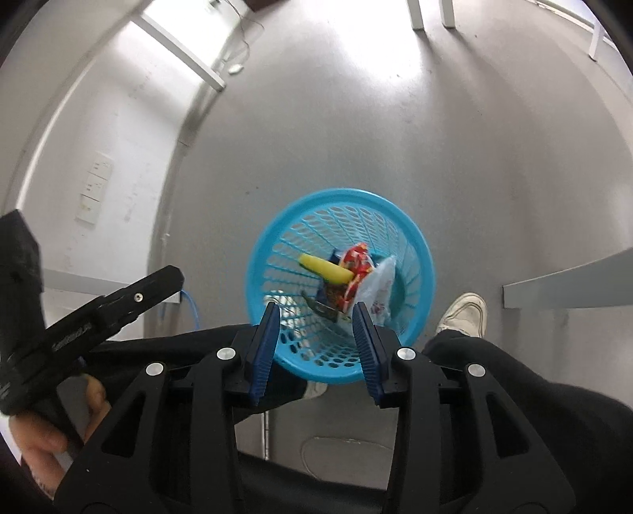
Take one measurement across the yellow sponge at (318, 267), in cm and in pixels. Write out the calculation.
Physical size ~ 10.1 cm
Edges: (298, 259), (350, 281)
Size in the image = sqrt((350 - 298)**2 + (281 - 259)**2) = 56 px
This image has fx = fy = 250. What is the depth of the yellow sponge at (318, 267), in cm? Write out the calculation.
Depth = focal length * physical size / size in the image = 250 * 10.1 / 56 = 45.1 cm
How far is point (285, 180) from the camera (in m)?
0.660
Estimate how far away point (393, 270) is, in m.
0.390
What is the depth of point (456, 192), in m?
0.470
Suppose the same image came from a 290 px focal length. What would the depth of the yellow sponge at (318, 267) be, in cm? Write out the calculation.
Depth = focal length * physical size / size in the image = 290 * 10.1 / 56 = 52.3 cm
